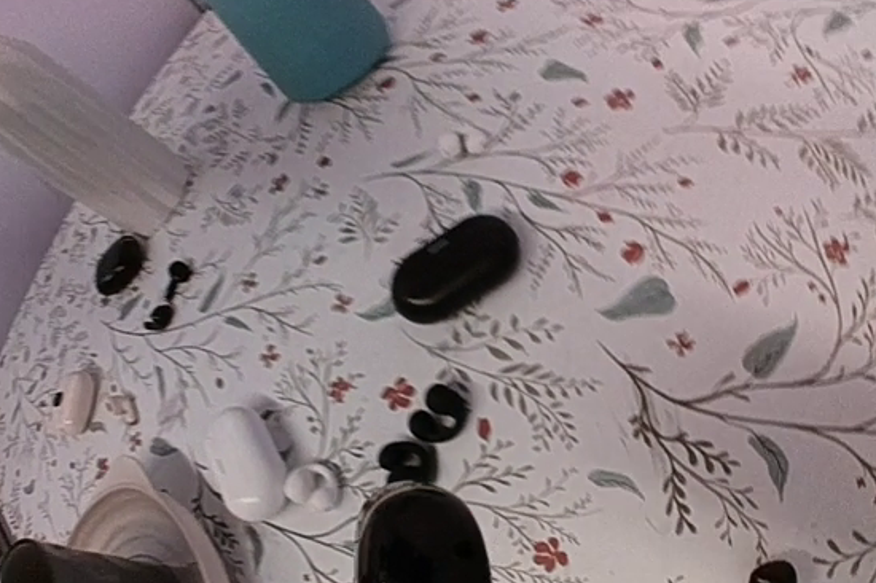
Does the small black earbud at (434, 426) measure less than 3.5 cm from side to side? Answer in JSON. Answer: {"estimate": true}
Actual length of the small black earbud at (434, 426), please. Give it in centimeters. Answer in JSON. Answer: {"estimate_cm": 2.8}
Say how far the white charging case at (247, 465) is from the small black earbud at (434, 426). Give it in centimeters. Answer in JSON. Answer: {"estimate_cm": 9.7}
